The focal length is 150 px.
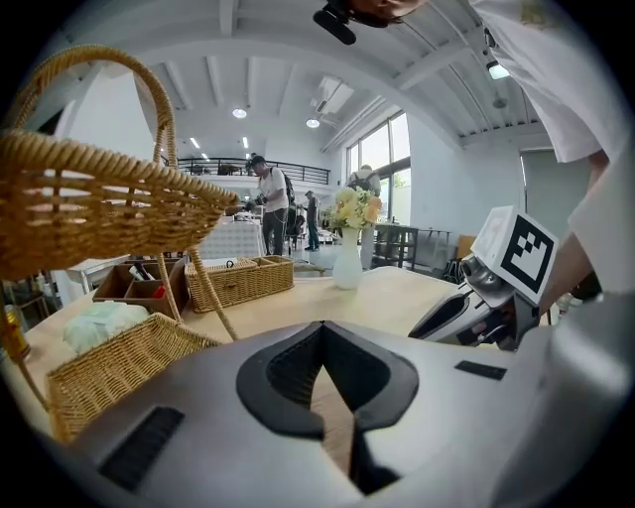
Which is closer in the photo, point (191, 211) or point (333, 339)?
point (191, 211)

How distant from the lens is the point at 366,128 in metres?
4.249

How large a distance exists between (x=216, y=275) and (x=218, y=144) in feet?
21.385

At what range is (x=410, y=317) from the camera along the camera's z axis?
0.312 metres

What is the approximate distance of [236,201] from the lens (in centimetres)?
8.6

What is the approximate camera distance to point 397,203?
396.1cm

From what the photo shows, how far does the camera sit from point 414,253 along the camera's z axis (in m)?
2.757

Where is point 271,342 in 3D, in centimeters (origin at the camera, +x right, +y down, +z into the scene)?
(-2.6, 4.8, 6.9)

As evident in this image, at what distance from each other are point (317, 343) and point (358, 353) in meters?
0.034

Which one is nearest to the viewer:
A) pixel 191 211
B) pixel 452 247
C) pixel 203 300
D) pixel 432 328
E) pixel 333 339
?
pixel 191 211

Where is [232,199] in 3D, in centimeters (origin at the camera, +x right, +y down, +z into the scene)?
(-5.8, -3.4, 8.7)

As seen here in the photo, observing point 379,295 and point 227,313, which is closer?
point 227,313

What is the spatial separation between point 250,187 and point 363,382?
20.354 ft

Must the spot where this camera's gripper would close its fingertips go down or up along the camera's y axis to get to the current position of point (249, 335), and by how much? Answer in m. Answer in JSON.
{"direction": "down", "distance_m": 0.106}

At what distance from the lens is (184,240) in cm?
7.3

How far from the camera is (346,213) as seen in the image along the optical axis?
421mm

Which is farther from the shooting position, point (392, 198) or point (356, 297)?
point (392, 198)

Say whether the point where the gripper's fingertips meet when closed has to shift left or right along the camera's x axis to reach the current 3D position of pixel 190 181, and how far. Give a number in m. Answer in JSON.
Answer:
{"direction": "left", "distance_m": 0.065}

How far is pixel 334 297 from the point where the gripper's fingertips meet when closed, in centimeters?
33.3

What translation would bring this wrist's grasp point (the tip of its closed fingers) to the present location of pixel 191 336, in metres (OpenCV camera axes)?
(-0.186, 0.066, 0.043)

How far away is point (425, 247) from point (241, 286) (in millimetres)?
3540

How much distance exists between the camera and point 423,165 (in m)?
2.794

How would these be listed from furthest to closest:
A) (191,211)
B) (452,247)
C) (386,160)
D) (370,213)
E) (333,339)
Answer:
(386,160) → (452,247) → (370,213) → (333,339) → (191,211)

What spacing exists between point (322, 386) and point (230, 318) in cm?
24.2

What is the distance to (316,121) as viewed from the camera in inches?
170.07

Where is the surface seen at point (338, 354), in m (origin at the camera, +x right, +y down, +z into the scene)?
(0.011, 0.065, 0.082)

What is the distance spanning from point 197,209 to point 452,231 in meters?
3.556
